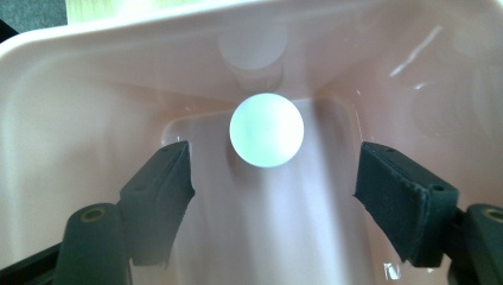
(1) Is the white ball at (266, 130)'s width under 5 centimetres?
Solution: yes
